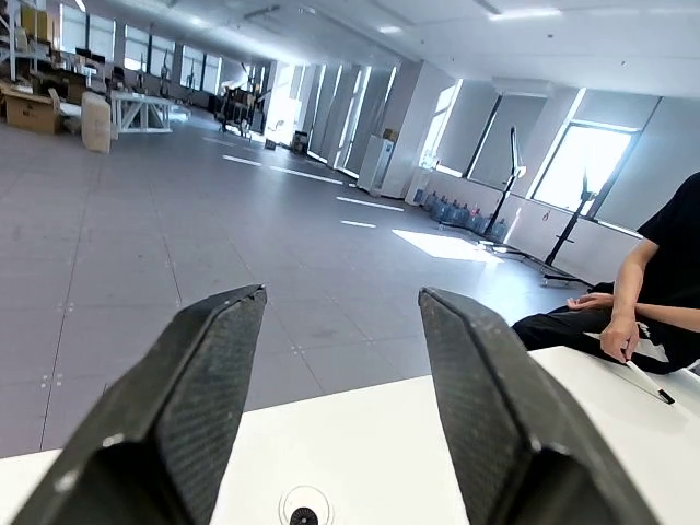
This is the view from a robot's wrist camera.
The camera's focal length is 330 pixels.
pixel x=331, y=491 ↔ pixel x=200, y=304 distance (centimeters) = 39.1
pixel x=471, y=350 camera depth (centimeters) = 6.6
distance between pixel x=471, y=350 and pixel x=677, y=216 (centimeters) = 128.4
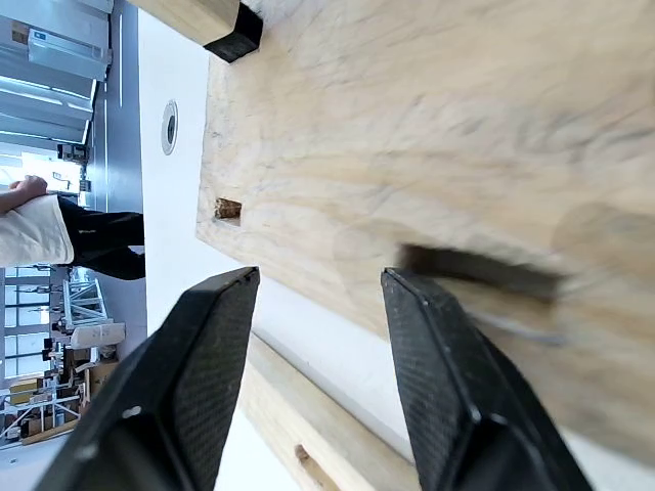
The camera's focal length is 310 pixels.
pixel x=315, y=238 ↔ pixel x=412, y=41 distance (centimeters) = 8.2
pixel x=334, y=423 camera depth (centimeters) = 13.1
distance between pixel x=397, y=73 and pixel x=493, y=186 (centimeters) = 5.3
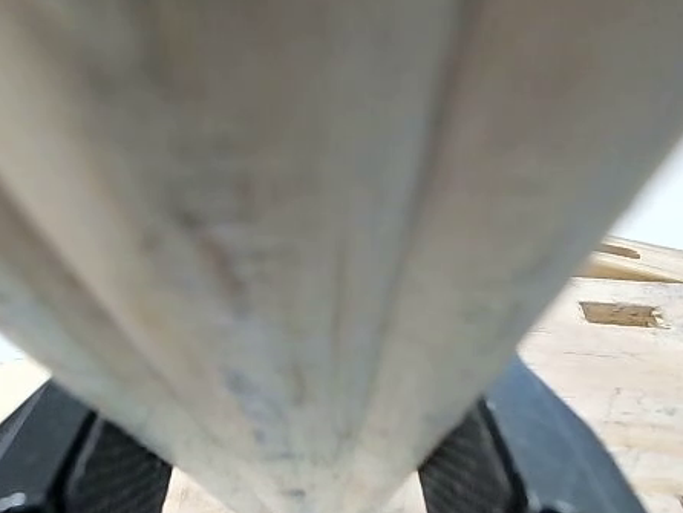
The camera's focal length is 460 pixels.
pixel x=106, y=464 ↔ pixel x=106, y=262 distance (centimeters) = 3.4
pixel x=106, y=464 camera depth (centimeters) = 6.0
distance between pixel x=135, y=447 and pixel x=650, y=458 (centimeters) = 11.6
